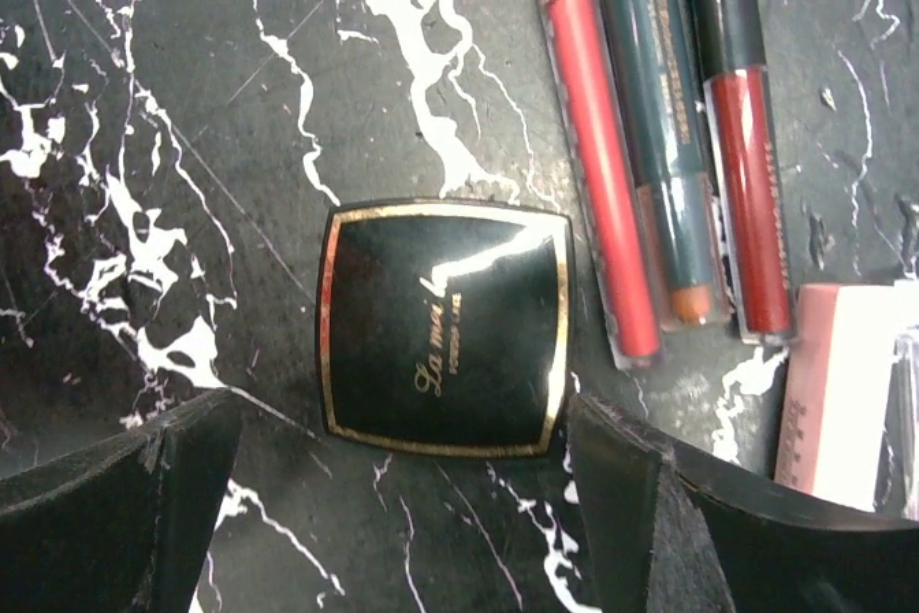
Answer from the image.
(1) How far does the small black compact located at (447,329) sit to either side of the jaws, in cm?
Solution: 1.2 cm to the right
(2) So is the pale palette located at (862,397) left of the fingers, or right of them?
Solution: right
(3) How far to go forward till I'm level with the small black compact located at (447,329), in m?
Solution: 0.015 m
